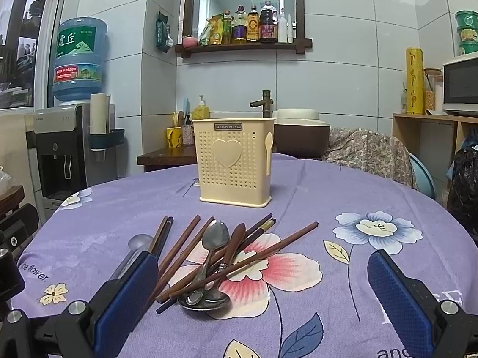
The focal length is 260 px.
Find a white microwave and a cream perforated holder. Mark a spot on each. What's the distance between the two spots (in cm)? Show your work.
White microwave: pixel (474, 77), depth ≈ 69.5 cm
Cream perforated holder: pixel (232, 148), depth ≈ 44.4 cm
Gap across the image ≈ 92.8 cm
Depth gap = 69.5 - 44.4 = 25.1 cm
Total distance = √(gap across the image² + depth gap²) = √(92.8² + 25.1²) = 96.1 cm
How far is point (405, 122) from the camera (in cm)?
133.2
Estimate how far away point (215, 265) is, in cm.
27.6
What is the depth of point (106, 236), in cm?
32.6
